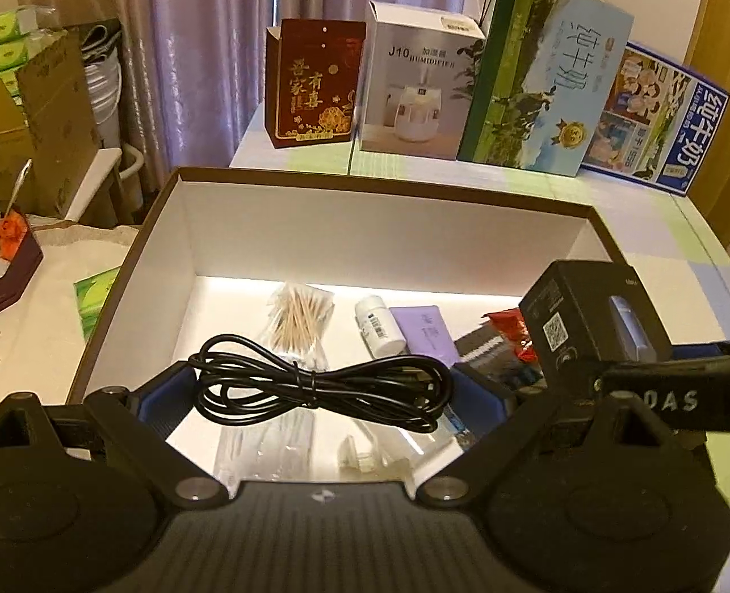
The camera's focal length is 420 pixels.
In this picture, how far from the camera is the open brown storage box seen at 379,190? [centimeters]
29.9 centimeters
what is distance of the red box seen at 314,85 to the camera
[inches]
18.2 inches
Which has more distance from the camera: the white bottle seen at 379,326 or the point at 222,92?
The point at 222,92
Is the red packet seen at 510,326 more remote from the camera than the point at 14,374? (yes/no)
No
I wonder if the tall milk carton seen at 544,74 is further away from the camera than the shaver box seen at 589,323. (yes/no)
Yes
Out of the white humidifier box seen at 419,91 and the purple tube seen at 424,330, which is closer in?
The purple tube
